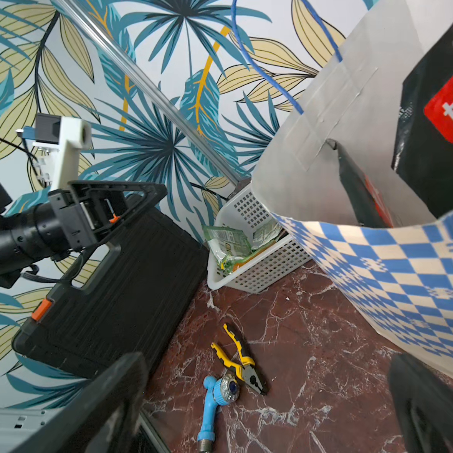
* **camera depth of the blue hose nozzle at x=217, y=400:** 16.9 in
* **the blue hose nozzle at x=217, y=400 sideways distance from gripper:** Left 3.2 in
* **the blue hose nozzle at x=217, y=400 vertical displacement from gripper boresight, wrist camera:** Down 14.0 in
